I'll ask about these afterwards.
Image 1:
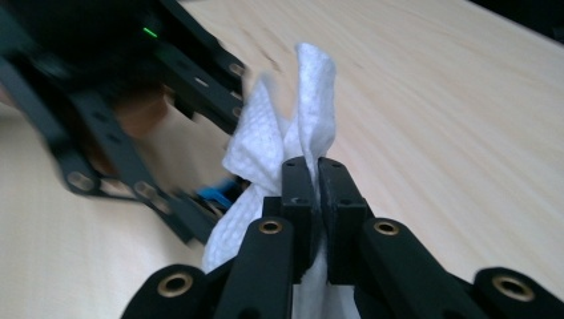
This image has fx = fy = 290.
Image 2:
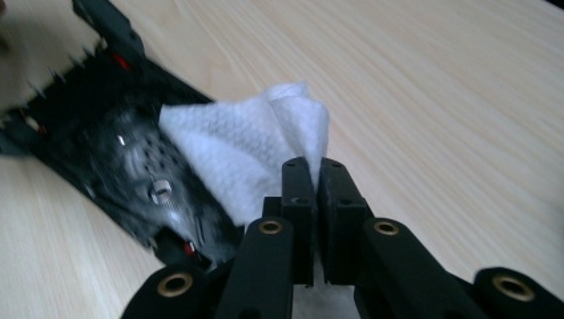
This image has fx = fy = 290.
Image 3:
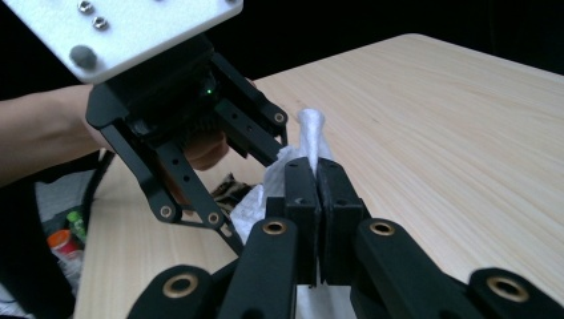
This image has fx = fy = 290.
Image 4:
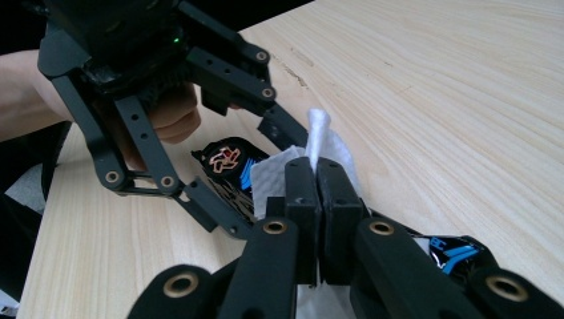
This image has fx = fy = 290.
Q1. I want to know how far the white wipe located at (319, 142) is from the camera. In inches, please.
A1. 4.7

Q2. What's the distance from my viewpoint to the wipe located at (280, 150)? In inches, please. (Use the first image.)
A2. 4.1

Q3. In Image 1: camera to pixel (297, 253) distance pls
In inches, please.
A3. 3.0

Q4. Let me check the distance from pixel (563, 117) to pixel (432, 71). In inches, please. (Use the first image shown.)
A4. 4.6

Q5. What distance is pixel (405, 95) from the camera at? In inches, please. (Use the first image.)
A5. 10.7

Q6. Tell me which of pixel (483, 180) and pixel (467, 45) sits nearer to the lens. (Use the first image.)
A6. pixel (483, 180)

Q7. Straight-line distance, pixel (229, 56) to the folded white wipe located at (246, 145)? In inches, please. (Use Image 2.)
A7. 5.2

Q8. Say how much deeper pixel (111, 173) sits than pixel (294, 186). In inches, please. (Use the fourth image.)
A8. 1.7

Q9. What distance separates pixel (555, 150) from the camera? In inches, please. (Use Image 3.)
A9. 11.0

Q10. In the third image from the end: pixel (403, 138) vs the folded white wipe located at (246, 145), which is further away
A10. pixel (403, 138)

